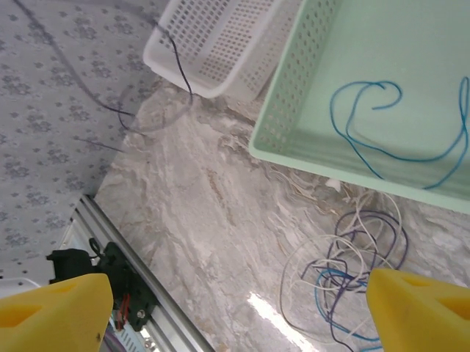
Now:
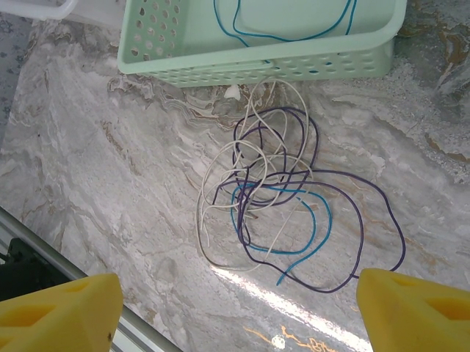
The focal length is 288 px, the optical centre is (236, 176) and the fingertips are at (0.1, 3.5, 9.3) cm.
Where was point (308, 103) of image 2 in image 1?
[402, 214]
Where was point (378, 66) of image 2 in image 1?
out of view
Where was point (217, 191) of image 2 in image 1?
[307, 266]
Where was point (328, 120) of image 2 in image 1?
[419, 235]
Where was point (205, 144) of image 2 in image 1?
[301, 220]
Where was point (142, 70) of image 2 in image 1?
[270, 159]
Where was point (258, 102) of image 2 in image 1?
[355, 199]
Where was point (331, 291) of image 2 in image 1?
out of view
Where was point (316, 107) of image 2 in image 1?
[410, 220]
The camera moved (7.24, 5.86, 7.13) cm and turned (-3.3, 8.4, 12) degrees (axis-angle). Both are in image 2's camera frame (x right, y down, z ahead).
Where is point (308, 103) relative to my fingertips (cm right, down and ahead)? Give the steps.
In image 1: (402, 214)
Lens distortion: small
Corrected for the turn = (402, 214) rotated by (3.3, -8.4, -12) degrees = (352, 167)
Disparity in y = 167 - 103 = 64 px
Pixels from centre = 167 - 176 = -9 px
Depth = (focal length * move down - pixels from centre * move ahead) / disparity = (288 * 5.86 - (-9) * 7.13) / 64 = (1687.68 - (-64.17)) / 64 = 1751.85 / 64 = 27.4 cm
Right of the camera = (x - centre x) * depth / focal length = (308 - 236) * 27.4 / 288 = 6.8 cm
Down from the camera = (y - centre y) * depth / focal length = (103 - 176) * 27.4 / 288 = -6.9 cm
From the fingertips = (right, down, depth) - fingertips = (6.8, -6.9, 27.4) - (0.1, 3.5, 9.3) = (6.7, -10.4, 18.1) cm
Between the fingers? no
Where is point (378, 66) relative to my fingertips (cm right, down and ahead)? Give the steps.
In image 1: out of view, so can't triangulate
Depth ≈ 21.8 cm
Right of the camera ≈ 10.9 cm
Down from the camera ≈ -8.4 cm
From the fingertips = (right, down, depth) - fingertips = (10.9, -8.4, 21.8) - (0.1, 3.5, 9.3) = (10.8, -11.9, 12.5) cm
Between the fingers? no
